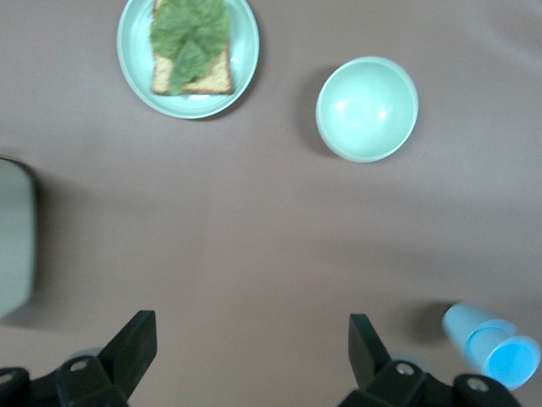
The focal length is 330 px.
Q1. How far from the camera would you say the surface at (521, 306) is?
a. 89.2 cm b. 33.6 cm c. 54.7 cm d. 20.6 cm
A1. c.

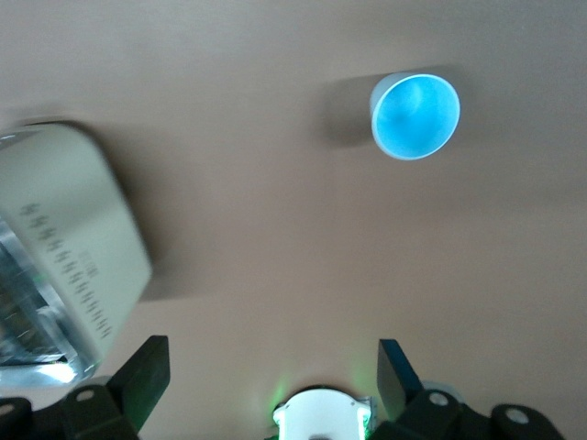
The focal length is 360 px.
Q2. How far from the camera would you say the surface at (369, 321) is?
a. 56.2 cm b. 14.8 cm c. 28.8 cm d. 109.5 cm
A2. a.

